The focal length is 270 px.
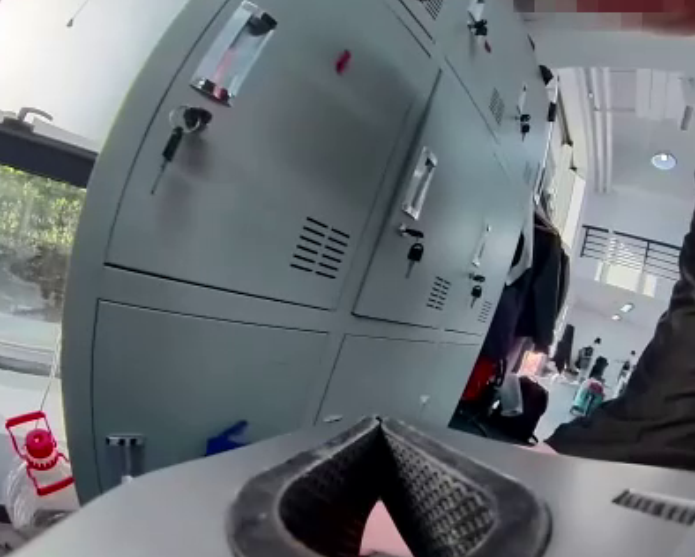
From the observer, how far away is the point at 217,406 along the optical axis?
274 mm

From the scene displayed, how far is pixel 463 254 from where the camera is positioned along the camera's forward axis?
0.524 meters

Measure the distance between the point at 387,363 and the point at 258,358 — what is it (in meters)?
0.241

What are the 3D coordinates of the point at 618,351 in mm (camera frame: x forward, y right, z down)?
(3474, 5122, 1342)

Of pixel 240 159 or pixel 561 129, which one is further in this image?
pixel 561 129

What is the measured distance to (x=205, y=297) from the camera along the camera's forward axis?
0.245 meters

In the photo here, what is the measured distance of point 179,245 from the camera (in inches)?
8.68

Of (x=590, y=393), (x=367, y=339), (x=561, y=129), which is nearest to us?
(x=367, y=339)

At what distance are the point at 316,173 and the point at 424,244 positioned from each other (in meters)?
0.227

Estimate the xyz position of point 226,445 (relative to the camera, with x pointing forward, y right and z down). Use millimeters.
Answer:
(283, -154, 203)

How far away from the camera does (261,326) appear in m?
0.290

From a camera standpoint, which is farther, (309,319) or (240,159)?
(309,319)

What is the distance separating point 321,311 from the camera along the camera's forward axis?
1.102 feet

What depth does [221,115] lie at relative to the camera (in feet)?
0.697

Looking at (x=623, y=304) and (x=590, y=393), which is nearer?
(x=590, y=393)

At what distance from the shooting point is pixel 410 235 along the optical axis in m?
0.405

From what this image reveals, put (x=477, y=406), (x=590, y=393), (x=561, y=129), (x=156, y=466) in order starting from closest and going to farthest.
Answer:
1. (x=156, y=466)
2. (x=477, y=406)
3. (x=590, y=393)
4. (x=561, y=129)

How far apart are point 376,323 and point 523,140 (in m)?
0.662

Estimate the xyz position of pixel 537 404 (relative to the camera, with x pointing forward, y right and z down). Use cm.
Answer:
(136.9, 122.6, 82.0)

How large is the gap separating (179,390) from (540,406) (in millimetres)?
1955

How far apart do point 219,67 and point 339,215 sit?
0.198 metres

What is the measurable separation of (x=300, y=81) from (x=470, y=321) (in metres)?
0.621

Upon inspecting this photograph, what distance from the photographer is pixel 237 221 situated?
0.813 ft
